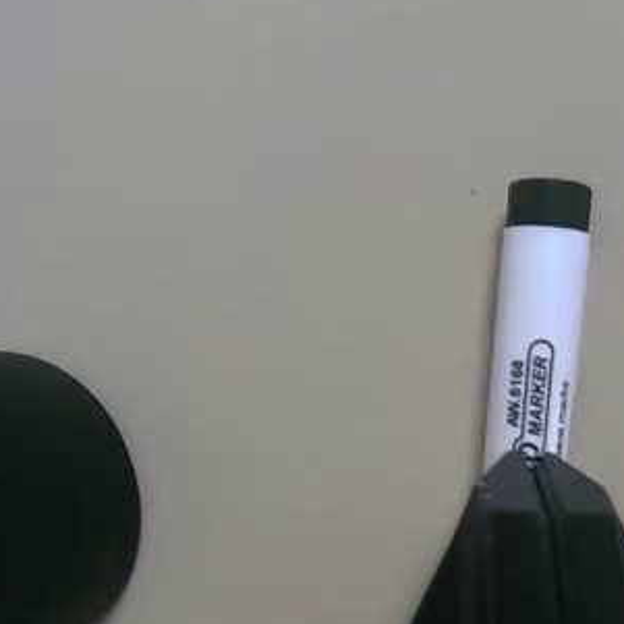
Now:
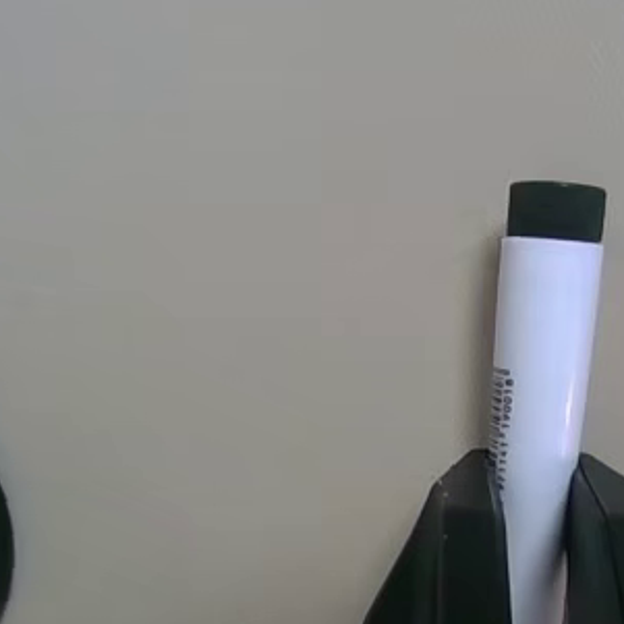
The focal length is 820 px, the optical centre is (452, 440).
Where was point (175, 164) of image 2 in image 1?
[297, 179]
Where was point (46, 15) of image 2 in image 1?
[192, 54]
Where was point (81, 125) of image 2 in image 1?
[217, 147]
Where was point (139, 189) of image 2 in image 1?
[265, 201]
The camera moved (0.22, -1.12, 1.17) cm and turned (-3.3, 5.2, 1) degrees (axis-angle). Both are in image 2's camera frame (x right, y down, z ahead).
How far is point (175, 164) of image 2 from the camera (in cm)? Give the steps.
Same point in image 1: (297, 179)
Lens distortion: small
Without the rotation = (297, 179) rotated by (3.3, -5.2, -1) degrees = (209, 123)
Shift in y = 123 - 164 = -41 px
Pixels from centre = 123 - 440 = -317 px
Depth = (focal length * move down - pixels from centre * move ahead) / shift = (820 * (-1.12) - (-317) * 1.17) / (-41) = (-918.4 - (-370.89)) / (-41) = -547.51 / (-41) = 13.4 cm
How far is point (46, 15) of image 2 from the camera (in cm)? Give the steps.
Same point in image 1: (192, 54)
Lens distortion: small
Without the rotation = (192, 54) rotated by (3.3, -5.2, -1) degrees = (90, -15)
Shift in x = 90 - 46 = 44 px
Pixels from centre = 90 - 452 = -362 px
Depth = (focal length * move right - pixels from centre * move ahead) / shift = (820 * 0.22 - (-362) * 1.17) / 44 = (180.4 - (-423.54)) / 44 = 603.94 / 44 = 13.7 cm
